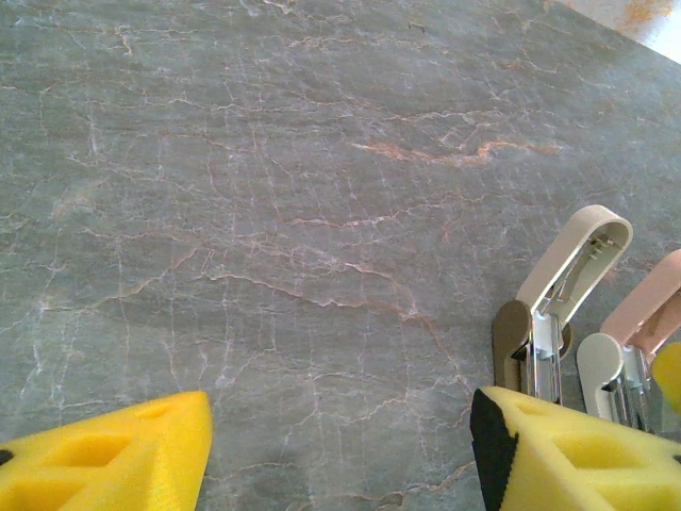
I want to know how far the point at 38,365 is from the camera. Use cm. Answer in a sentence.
Seen from the camera, the point at 38,365 lies at a depth of 14.2 cm.

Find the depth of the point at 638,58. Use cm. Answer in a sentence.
The camera is separated from the point at 638,58 by 45.6 cm.

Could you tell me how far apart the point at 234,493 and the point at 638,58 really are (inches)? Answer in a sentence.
The distance from the point at 234,493 to the point at 638,58 is 22.4 in.

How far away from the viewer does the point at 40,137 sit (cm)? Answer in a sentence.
Looking through the camera, the point at 40,137 is about 17.9 cm away.

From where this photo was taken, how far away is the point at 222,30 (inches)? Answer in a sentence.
Relative to the camera, the point at 222,30 sits at a depth of 9.8 in.

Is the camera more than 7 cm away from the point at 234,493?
yes

